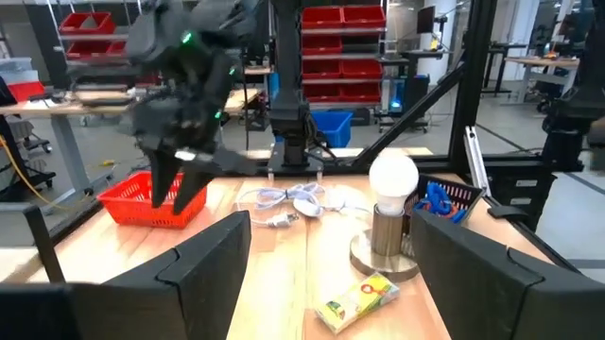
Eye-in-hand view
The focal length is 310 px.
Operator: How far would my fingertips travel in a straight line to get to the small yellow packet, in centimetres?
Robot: About 27.1 centimeters
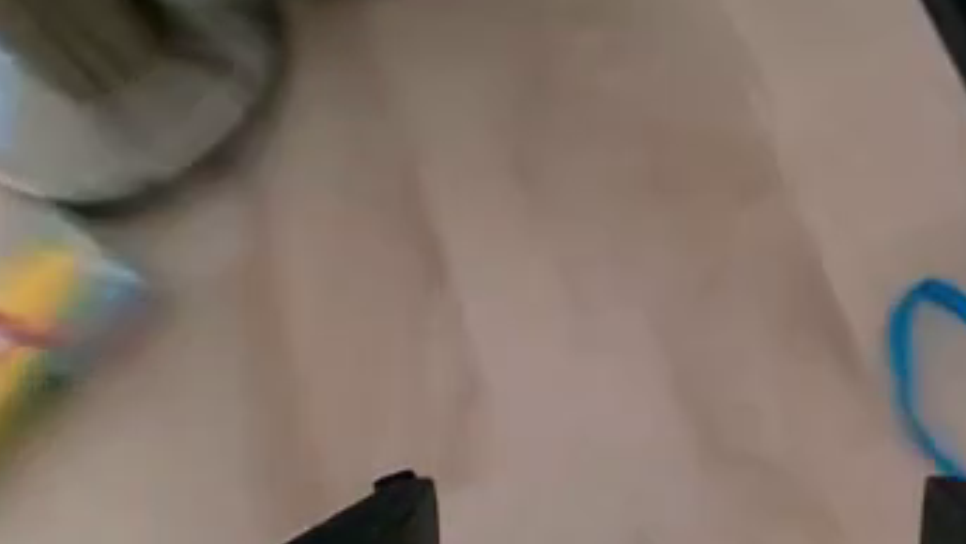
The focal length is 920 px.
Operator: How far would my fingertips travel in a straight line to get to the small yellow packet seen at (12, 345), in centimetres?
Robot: About 19.4 centimeters
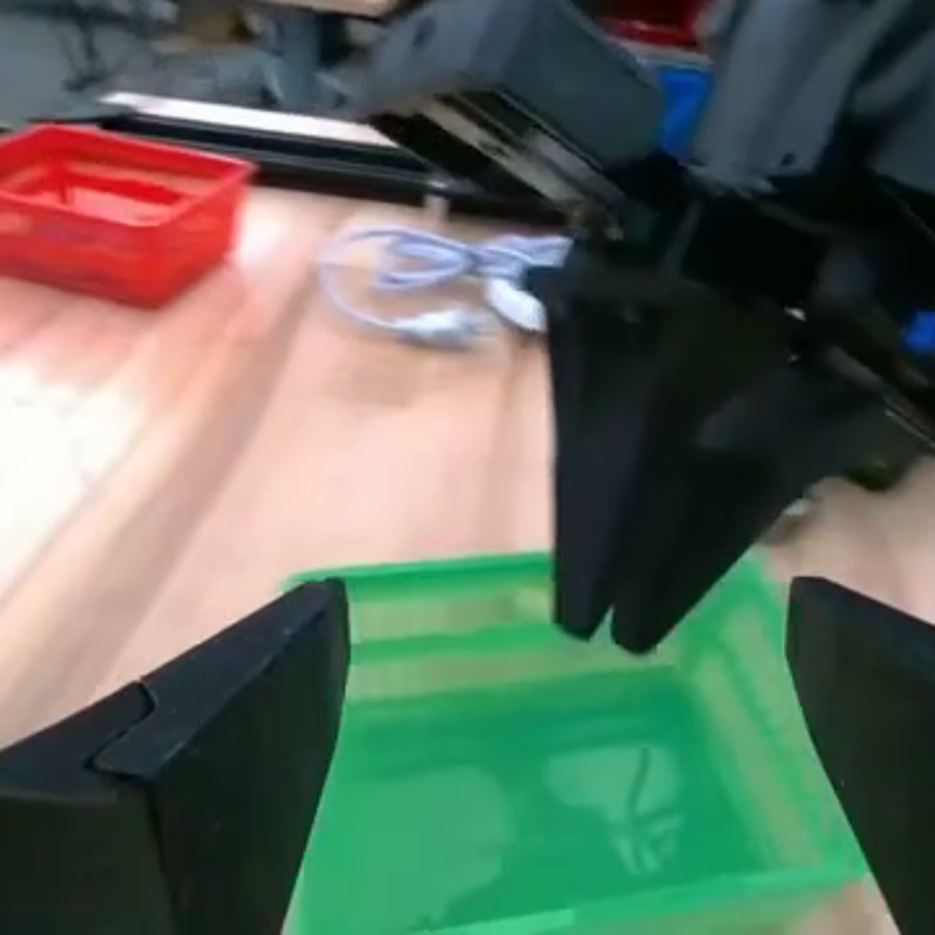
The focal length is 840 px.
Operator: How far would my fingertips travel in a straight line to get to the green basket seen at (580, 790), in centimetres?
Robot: About 17.8 centimeters
